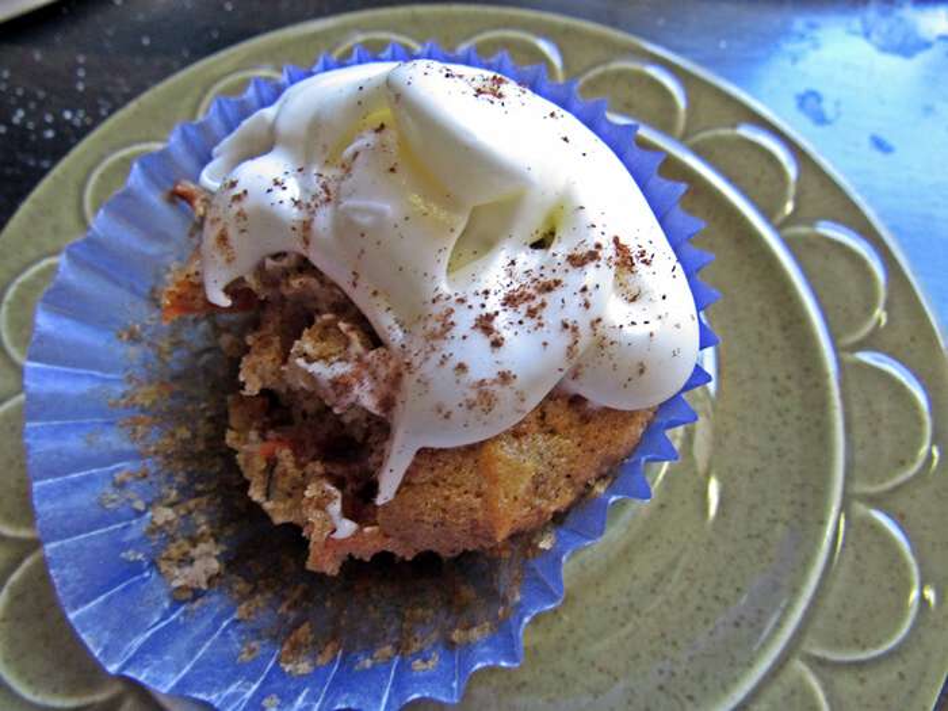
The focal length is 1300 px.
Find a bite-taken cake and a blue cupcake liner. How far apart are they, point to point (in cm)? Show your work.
Bite-taken cake: at (432, 309), depth: about 16.4 cm
Blue cupcake liner: at (106, 450), depth: about 19.1 cm
Offset in the image plane: about 5.3 cm
Depth offset = 19.1 - 16.4 = 2.7 cm
Total distance = sqrt(offset in the image plane^2 + depth offset^2) = sqrt(5.3^2 + 2.7^2) = 5.9 cm
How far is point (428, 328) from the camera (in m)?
0.164
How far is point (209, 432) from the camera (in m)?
0.198
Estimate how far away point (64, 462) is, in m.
0.187
